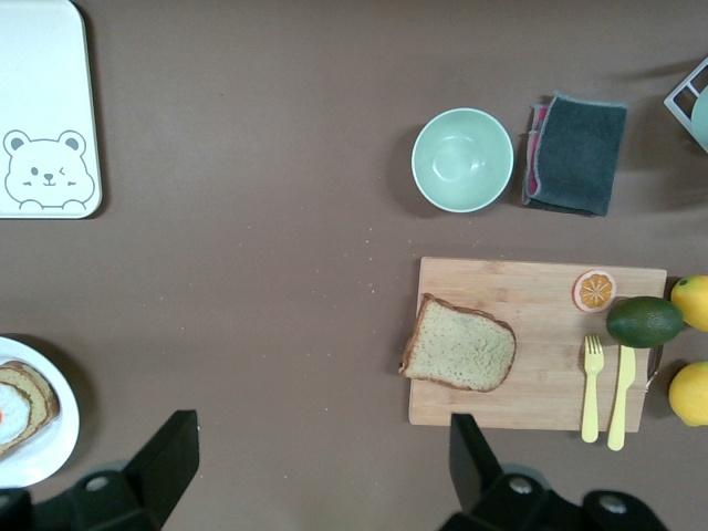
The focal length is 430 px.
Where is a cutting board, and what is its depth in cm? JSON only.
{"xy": [524, 293], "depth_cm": 57.3}
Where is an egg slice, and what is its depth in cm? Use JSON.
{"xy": [11, 395], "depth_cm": 56.7}
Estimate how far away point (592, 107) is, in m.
0.53
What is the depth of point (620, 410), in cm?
59.7
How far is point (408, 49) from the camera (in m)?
0.53
